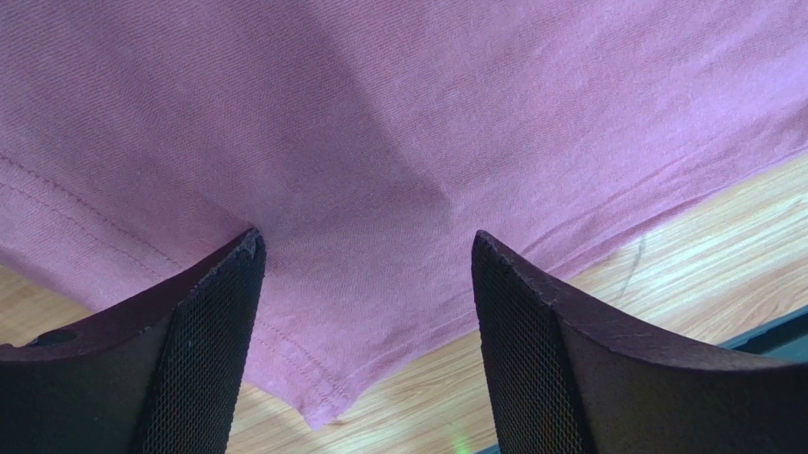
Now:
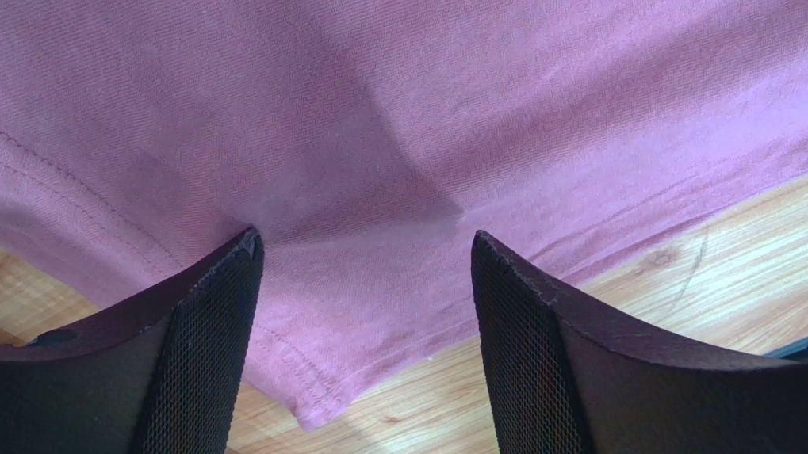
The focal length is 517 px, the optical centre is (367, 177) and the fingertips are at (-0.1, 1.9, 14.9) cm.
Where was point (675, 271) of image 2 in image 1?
[615, 269]
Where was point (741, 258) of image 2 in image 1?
[679, 256]
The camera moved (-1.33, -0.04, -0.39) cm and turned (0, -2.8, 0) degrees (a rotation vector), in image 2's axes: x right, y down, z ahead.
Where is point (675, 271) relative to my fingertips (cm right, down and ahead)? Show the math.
In image 1: (615, 269)
Lens distortion: small
With the camera's turn undone = (615, 269) rotated by (0, 2.8, 0) degrees = (647, 271)
Disparity in x = 647 − 675 = -28 px
Pixels from centre = 647 − 367 = 280 px
Depth = (focal length × move right − pixels from centre × move ahead) ÷ disparity = (517 × (-1.33) − 280 × (-0.39)) ÷ (-28) = (-687.61 − (-109.2)) ÷ (-28) = -578.41 ÷ (-28) = 20.7 cm
Right of the camera ≈ 12.5 cm
Down from the camera ≈ 3.8 cm
From the fingertips = (right, down, depth) − fingertips = (12.5, 3.8, 20.7) − (-0.1, 1.9, 14.9) = (12.6, 1.9, 5.8) cm
Between the fingers? no
